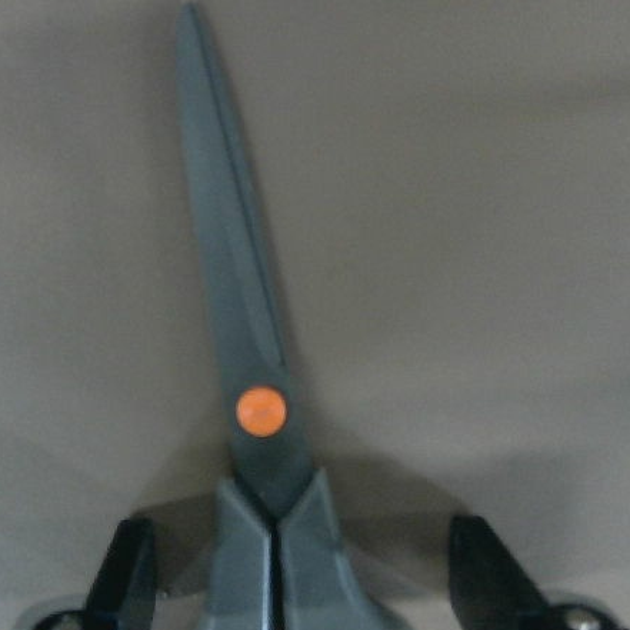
The scissors: nearer than 8.7 millimetres to the end effector's fingertips?
a) No
b) Yes
a)
